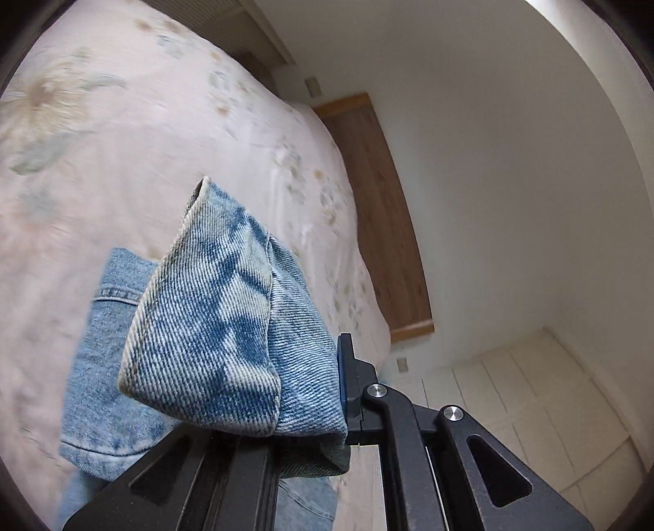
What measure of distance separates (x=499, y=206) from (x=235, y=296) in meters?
2.099

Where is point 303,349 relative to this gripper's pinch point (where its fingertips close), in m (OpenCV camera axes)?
(-0.008, -0.012, -0.058)

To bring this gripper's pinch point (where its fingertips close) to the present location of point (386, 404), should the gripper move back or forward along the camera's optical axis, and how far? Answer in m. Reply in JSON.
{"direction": "back", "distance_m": 0.061}

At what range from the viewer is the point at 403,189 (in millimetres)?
1653

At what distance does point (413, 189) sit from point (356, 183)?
0.410 m

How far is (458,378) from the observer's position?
193.5 centimetres

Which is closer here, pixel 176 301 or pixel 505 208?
pixel 176 301

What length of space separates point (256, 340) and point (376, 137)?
177.2 cm

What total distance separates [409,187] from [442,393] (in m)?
1.713

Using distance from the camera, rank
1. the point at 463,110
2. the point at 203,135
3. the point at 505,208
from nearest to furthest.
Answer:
the point at 203,135
the point at 463,110
the point at 505,208

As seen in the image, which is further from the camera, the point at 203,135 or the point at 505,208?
the point at 505,208

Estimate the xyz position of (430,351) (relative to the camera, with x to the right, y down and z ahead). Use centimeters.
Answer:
(93.4, 71.8, 213.1)

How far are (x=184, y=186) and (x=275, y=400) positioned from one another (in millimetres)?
351

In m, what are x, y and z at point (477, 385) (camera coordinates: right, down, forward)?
(1.284, 0.969, 1.749)

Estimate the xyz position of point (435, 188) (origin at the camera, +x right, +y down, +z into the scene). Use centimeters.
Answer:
(76.5, -62.5, 162.2)

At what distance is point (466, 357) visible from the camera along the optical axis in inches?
82.46

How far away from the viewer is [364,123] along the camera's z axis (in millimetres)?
1484

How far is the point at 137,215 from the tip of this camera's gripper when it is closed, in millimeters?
252

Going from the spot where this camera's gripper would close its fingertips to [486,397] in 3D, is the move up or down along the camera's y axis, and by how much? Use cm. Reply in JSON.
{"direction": "down", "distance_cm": 98.6}

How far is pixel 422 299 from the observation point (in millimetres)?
1915

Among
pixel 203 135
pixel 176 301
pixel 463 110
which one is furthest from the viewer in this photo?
pixel 463 110

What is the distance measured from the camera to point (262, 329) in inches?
2.60

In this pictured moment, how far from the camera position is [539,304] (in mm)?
1778

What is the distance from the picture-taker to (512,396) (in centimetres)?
147.4

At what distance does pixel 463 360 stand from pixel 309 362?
2549 mm

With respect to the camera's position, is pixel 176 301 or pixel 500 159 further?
pixel 500 159

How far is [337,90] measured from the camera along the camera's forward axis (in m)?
1.437
